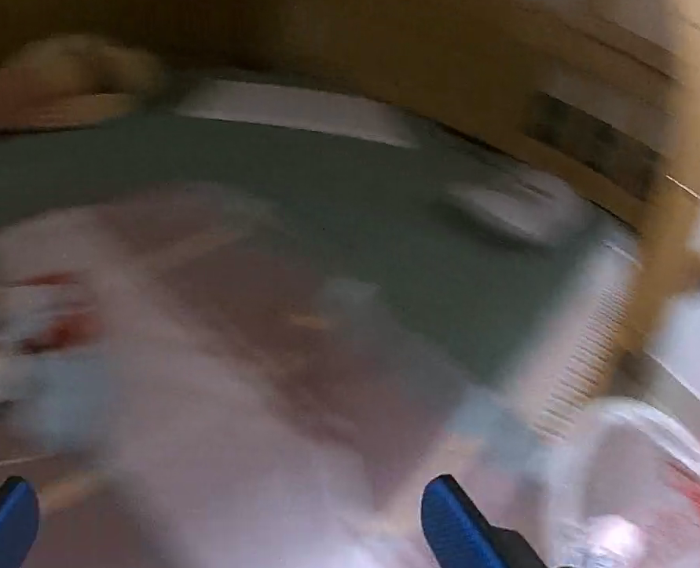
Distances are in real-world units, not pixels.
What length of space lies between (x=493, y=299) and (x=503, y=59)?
0.858 metres

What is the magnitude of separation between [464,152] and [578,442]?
962mm

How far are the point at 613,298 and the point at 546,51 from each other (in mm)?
700

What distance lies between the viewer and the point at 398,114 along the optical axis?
1358 millimetres

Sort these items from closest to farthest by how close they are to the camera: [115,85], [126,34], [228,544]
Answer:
[228,544] → [115,85] → [126,34]

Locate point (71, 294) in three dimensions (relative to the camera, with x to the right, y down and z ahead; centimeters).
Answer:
(-28.9, 0.5, 44.6)

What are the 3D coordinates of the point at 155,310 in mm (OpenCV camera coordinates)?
(-195, 25, 459)

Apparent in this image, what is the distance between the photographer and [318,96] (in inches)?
53.09

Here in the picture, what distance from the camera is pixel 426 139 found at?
119.2 centimetres

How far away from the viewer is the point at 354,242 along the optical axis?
0.662 m

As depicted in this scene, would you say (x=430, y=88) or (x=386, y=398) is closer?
(x=386, y=398)

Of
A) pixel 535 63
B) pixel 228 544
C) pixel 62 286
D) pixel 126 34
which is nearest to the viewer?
pixel 228 544

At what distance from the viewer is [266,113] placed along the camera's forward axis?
1112 millimetres

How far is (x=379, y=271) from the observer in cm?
61.6

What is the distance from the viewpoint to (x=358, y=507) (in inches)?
13.13

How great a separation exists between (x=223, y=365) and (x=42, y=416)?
0.167 metres

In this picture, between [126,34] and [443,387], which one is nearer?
[443,387]

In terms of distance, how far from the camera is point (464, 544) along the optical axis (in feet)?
0.300

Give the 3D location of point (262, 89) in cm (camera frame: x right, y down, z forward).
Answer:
(-22.5, -57.4, 131.9)

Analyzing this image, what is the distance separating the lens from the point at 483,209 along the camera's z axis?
0.736 m

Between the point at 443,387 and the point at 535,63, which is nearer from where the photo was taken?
the point at 443,387

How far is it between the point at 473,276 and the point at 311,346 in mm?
305

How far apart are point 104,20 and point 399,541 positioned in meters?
1.508
